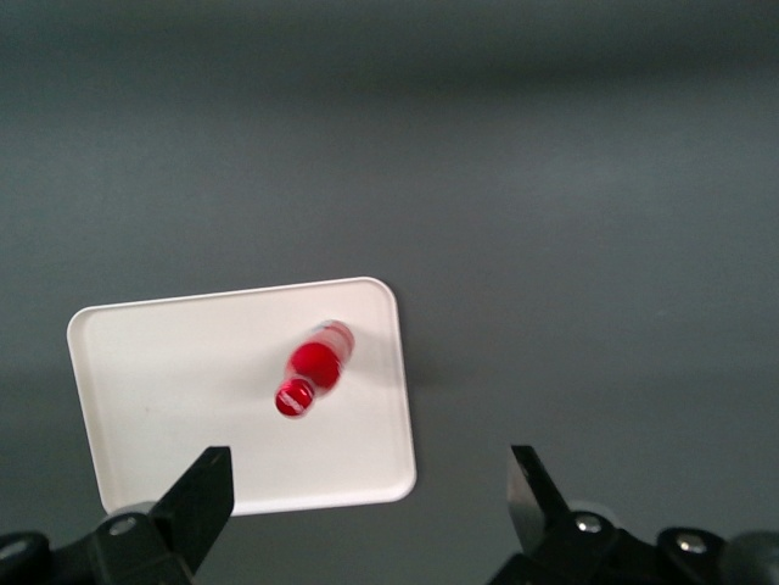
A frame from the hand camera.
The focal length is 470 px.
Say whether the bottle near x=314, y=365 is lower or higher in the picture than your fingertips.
higher

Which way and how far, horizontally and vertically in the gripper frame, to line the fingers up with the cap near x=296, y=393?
left: 6.5 cm, then down: 4.6 cm

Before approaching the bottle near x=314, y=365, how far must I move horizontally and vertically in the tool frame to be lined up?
left: 6.0 cm, then down: 3.9 cm

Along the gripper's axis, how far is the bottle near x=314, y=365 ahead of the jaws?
24.0 cm

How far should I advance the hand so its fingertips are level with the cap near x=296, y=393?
19.0 cm

